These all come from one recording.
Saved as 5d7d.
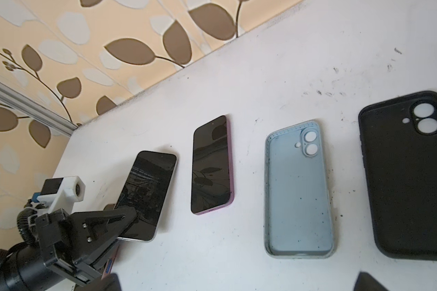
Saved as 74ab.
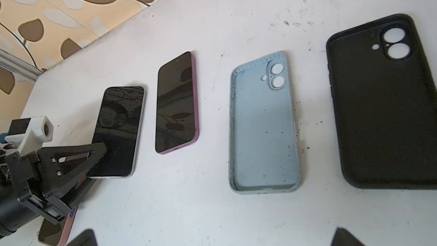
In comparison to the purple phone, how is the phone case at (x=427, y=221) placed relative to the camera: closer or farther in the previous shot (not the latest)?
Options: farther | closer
closer
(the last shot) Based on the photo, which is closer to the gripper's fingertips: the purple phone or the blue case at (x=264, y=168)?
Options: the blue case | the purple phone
the blue case
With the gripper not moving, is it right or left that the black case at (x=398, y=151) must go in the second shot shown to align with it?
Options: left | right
left
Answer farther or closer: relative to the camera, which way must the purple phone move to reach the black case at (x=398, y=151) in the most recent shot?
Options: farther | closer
closer
